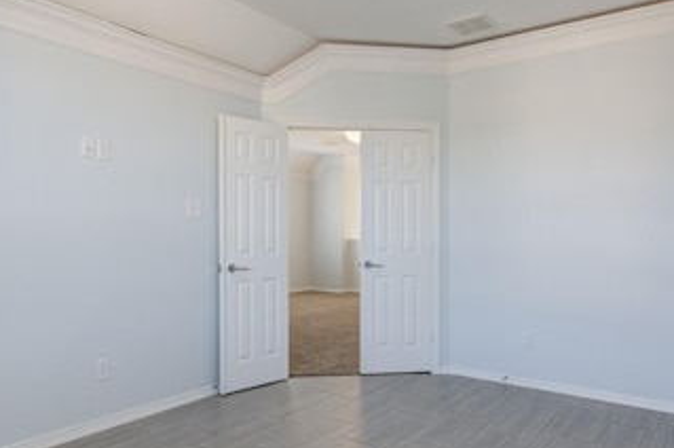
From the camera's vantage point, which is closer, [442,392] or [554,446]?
[554,446]

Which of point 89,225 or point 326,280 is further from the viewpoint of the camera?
point 326,280

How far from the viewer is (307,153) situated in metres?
9.81

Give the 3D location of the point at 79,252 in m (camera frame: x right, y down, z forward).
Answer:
(-1.65, 0.19, 3.19)

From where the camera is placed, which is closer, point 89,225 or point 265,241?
point 89,225

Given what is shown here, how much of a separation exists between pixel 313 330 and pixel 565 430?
3.61 meters

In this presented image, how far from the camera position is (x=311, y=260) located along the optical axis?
10.3m

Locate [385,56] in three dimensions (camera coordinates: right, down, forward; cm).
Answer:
(40, -143, 442)

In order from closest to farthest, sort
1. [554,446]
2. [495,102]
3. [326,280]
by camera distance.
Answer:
[554,446] < [495,102] < [326,280]

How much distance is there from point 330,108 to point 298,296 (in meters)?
5.53

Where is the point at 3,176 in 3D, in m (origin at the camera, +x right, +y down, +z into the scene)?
(-1.90, -0.27, 2.83)

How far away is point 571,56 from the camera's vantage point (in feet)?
13.2

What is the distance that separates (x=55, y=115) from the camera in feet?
10.1

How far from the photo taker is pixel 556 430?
10.7 feet

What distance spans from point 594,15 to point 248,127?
2735 millimetres

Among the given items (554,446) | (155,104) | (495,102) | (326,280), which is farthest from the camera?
(326,280)

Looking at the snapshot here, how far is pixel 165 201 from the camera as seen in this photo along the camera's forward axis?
3730 mm

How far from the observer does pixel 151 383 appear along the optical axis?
3.57m

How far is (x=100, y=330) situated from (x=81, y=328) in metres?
0.13

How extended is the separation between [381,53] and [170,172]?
6.71 ft

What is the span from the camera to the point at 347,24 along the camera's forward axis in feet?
12.9

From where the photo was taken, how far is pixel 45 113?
3027 millimetres

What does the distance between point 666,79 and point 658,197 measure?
32.5 inches
